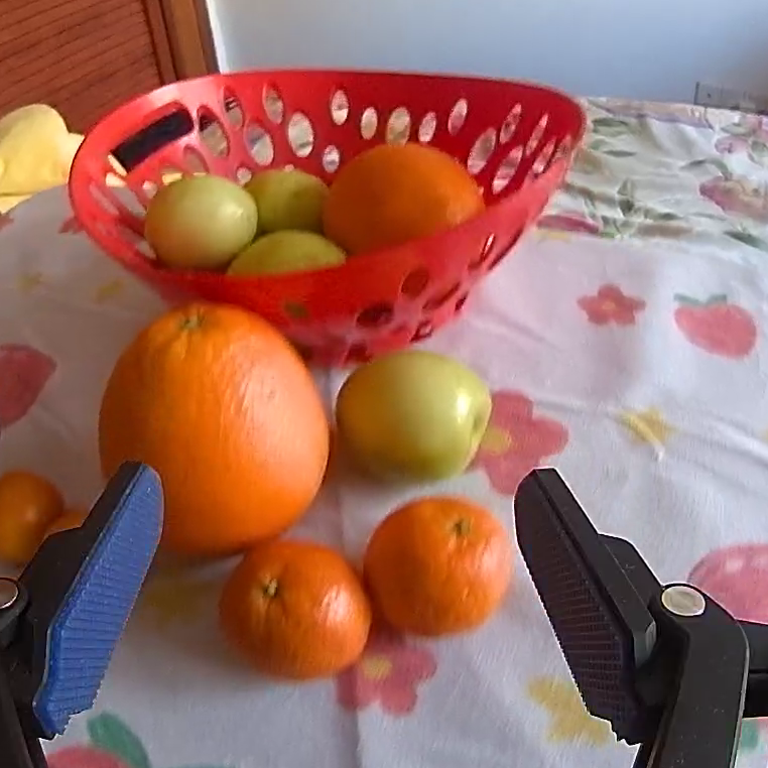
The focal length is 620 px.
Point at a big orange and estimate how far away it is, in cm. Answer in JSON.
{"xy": [212, 398], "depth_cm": 17.7}
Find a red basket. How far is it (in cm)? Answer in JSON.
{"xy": [514, 134], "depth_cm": 31.6}
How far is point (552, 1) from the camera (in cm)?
174.3
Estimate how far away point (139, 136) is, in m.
0.330
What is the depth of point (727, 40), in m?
1.566
